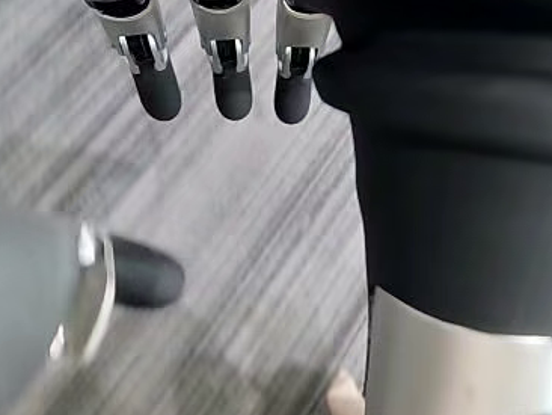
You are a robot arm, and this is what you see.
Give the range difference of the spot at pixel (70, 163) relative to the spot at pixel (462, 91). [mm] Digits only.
482
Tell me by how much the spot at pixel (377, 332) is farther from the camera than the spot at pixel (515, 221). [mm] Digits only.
26
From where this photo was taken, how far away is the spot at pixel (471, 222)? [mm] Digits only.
73
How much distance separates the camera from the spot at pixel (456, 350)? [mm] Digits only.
84
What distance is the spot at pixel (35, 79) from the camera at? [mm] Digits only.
560
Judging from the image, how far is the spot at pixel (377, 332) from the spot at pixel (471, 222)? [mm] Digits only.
35
